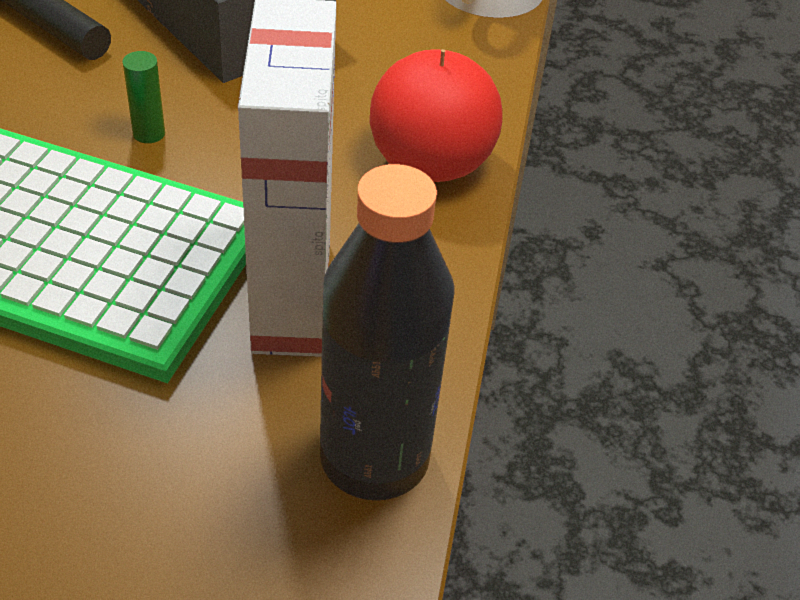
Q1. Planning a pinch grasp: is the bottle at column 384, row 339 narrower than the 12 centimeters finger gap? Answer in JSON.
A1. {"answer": true}

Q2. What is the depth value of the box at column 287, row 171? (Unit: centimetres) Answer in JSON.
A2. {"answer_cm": 49.7}

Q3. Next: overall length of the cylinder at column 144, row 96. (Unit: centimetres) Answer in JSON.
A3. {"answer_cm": 5.9}

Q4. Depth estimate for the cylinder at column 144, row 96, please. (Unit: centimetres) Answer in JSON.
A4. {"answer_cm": 67.4}

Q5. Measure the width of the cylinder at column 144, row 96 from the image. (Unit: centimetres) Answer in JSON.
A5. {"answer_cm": 2.0}

